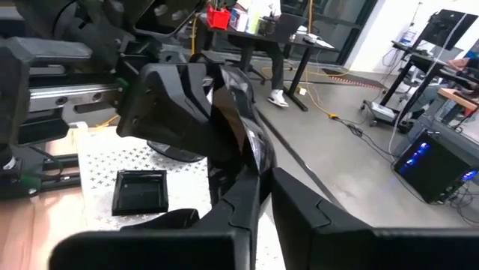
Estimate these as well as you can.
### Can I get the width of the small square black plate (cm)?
About 6.1 centimetres.

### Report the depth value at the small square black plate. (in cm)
29.4 centimetres or so.

